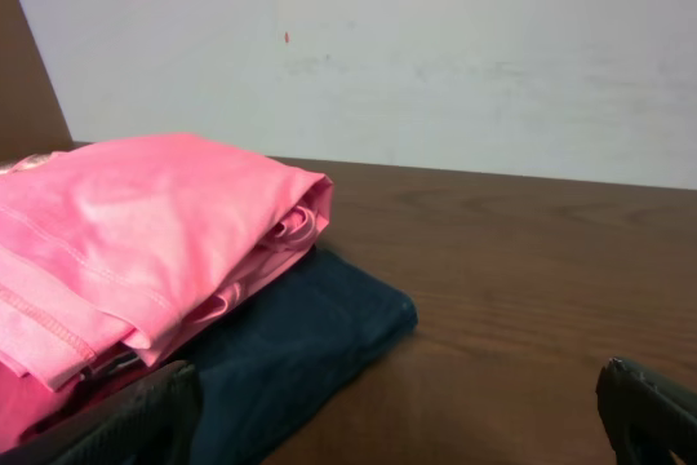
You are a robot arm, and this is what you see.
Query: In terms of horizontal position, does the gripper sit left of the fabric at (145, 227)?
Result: no
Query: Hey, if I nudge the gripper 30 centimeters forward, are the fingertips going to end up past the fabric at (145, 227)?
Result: yes
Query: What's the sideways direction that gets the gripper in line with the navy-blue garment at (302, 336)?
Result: left
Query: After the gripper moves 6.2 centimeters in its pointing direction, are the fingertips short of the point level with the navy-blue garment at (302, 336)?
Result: yes
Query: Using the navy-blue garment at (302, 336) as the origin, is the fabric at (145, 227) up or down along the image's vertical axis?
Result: up
